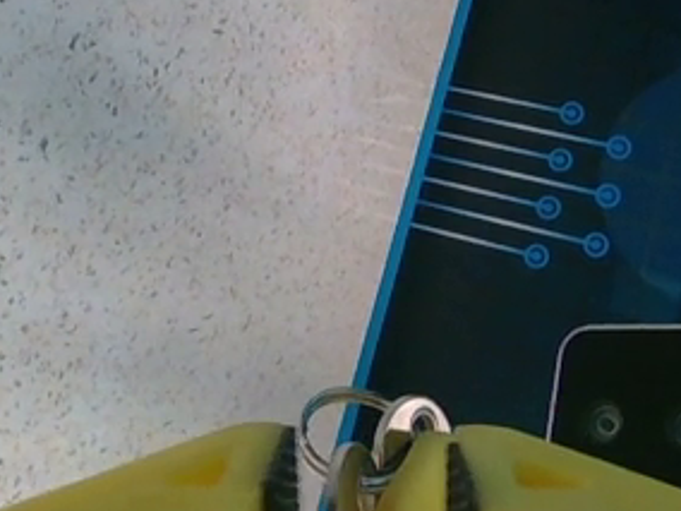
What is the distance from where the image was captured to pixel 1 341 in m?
0.284

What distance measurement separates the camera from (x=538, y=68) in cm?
71.3

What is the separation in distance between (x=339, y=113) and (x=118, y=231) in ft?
0.650

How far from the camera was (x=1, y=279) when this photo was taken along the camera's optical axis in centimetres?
27.6

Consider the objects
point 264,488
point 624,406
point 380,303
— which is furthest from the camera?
point 380,303

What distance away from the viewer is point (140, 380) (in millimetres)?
370

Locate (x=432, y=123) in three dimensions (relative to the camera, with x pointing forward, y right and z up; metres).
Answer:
(0.709, 0.071, 0.101)

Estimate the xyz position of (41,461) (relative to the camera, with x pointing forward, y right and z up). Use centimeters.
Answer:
(32.2, -9.9, -6.7)

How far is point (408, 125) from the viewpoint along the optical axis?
62.4 cm

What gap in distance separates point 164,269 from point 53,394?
0.067 meters

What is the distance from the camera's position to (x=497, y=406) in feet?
2.251

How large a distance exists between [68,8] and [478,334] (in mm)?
483

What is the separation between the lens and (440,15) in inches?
24.73

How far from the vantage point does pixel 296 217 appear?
1.570ft

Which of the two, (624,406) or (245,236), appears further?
(245,236)

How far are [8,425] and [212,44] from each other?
5.98 inches

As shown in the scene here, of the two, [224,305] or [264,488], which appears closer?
[264,488]

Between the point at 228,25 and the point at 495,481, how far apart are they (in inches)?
12.02

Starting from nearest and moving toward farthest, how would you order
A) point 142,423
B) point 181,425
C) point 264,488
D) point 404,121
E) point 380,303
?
point 264,488 → point 142,423 → point 181,425 → point 404,121 → point 380,303

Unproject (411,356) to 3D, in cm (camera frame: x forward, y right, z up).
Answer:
(70.9, 5.3, -7.3)

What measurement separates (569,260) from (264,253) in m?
0.311

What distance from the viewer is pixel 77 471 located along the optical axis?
13.60 inches

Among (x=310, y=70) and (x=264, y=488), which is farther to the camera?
(x=310, y=70)
